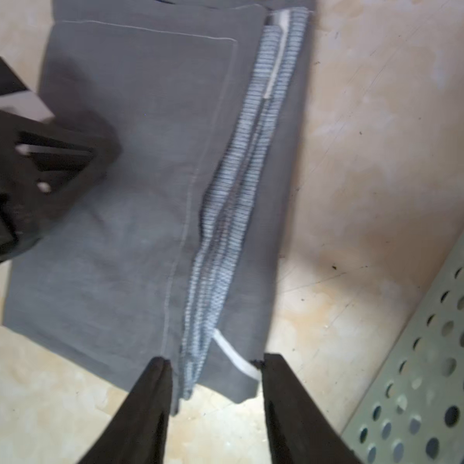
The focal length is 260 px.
The distance separating the plain grey cloth at 150,63 from the fingertips is 0.19 metres.
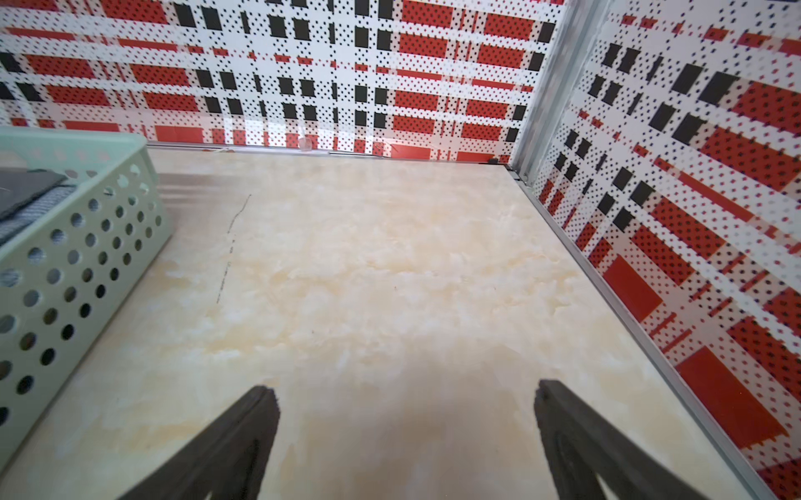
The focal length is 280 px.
The distance separating the pale mint-green basket at 73,263 from the fingertips is 0.22 metres.
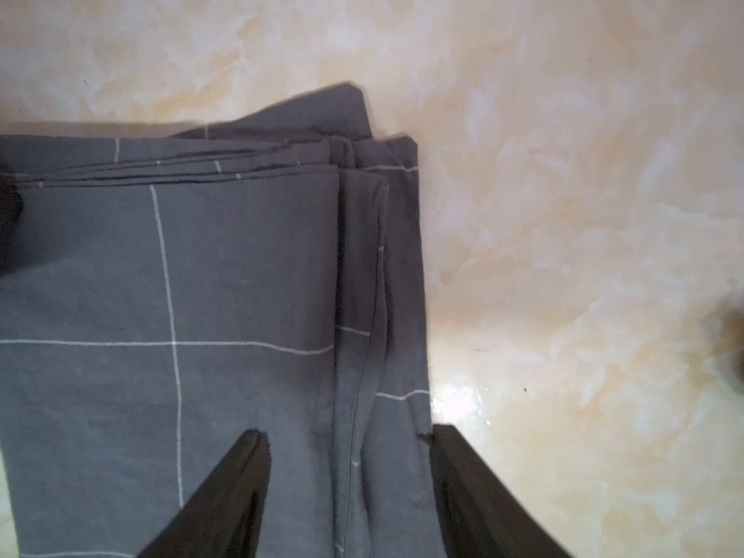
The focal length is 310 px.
The distance separating the plain grey cloth at 198,297 from the fingertips is 0.09 metres.
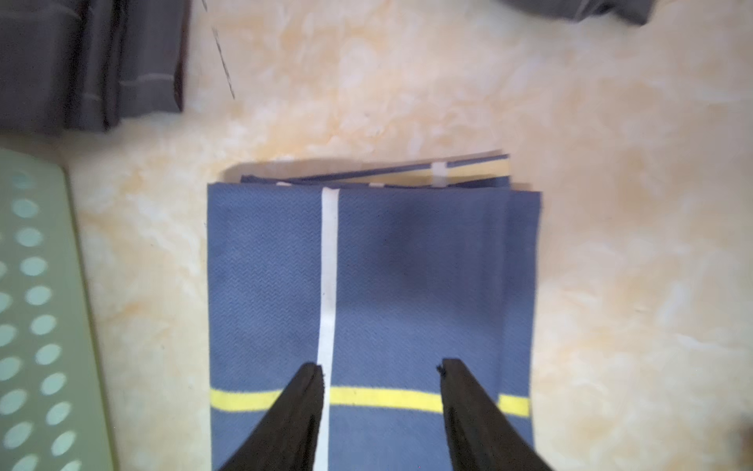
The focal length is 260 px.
The distance separating the cloth at 435,251 from the fingertips is 0.07 metres.
